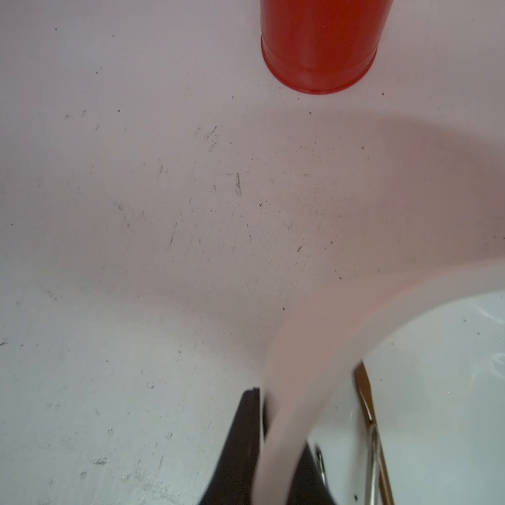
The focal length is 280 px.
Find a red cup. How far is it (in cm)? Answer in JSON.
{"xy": [318, 35], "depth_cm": 17.8}
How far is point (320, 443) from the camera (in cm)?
15.8
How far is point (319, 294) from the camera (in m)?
0.18
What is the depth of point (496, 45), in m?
0.22
